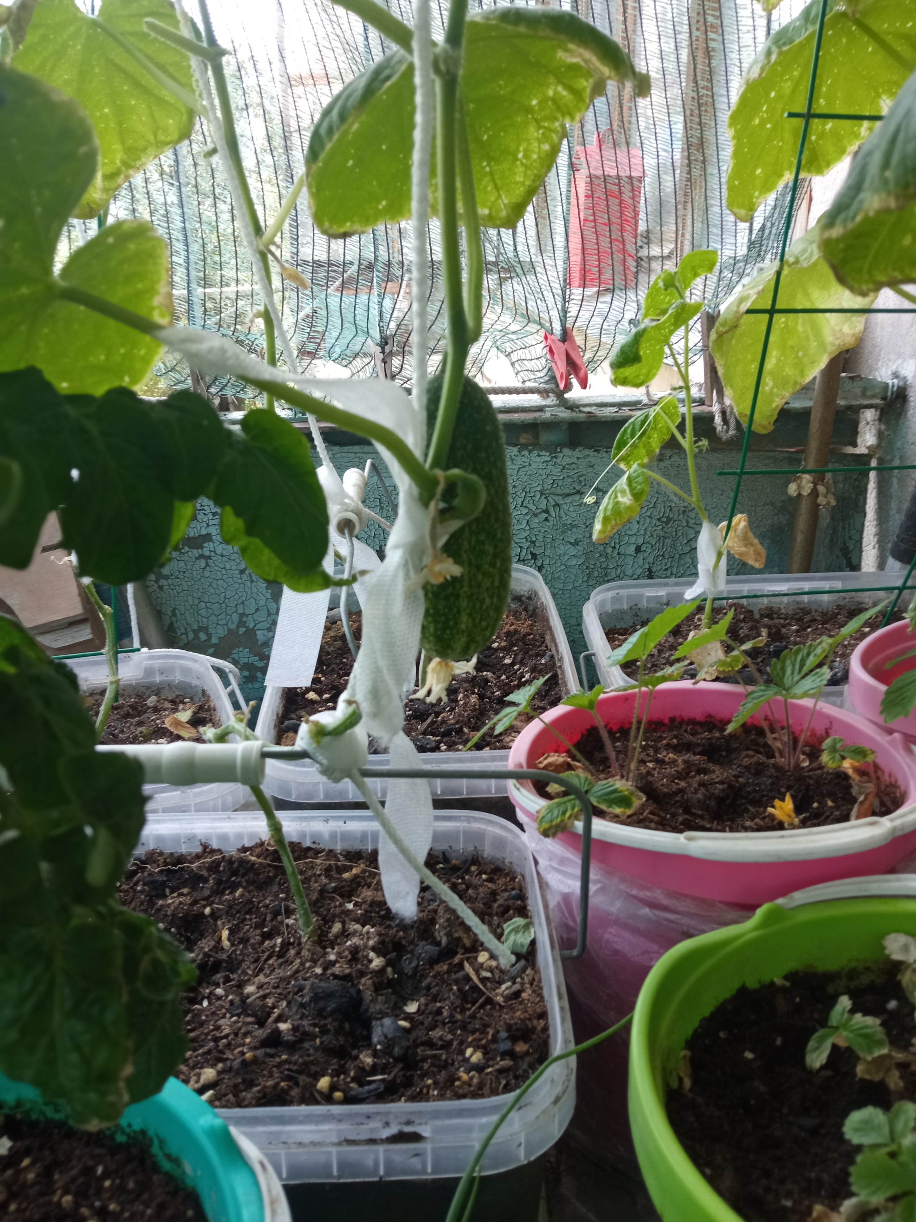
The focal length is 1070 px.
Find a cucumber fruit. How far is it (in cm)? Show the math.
Position in the image: (474, 539)
Opposite edges: (467, 656), (479, 388)
Span in pixels = sqrt((479 - 467)^2 + (656 - 388)^2) = 268 px
Actual span: about 13.0 cm
Distance from the camera = focal length * actual span / span in pixels = 1070 * 13.0 / 268 = 51.9 cm
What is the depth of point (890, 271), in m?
0.547
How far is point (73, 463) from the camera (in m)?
0.413
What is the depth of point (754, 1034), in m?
0.646
